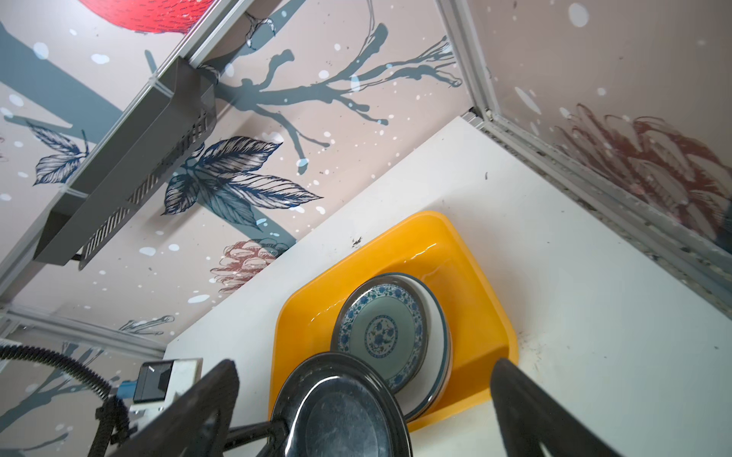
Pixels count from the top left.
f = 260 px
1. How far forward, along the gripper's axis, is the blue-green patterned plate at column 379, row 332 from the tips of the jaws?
About 20.2 cm, forward only.
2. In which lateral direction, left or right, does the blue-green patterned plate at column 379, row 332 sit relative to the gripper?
Right, as far as I can tell.
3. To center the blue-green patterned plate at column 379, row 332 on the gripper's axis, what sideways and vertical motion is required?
The gripper should go 2.0 cm to the right and 20.3 cm down.
